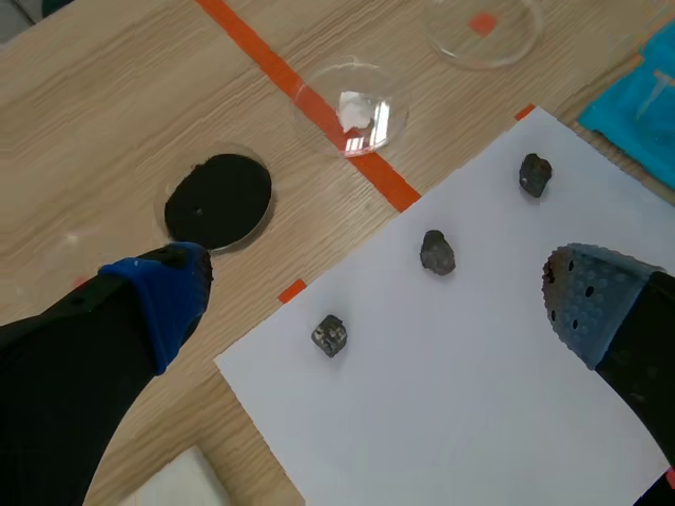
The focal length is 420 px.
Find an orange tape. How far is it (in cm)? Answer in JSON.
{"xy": [287, 295], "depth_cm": 27.7}
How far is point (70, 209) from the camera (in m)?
0.32
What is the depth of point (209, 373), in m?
0.26
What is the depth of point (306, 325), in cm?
26.8
